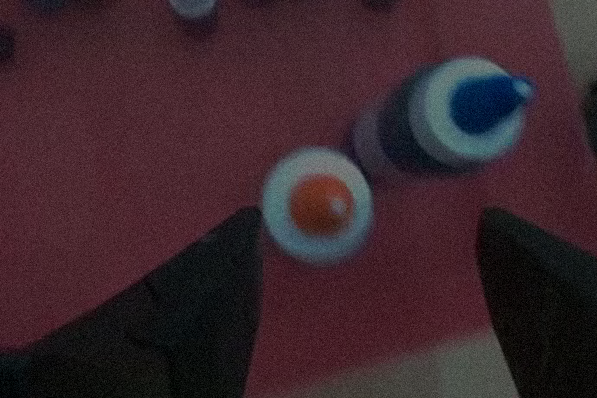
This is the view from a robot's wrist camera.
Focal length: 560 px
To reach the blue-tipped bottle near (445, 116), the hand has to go right.
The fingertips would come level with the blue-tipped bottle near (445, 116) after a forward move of 4 cm.
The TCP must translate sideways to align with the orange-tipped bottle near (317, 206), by 1 cm to the left.
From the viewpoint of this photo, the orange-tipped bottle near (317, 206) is 13 cm away.
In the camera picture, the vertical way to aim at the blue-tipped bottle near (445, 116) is up.
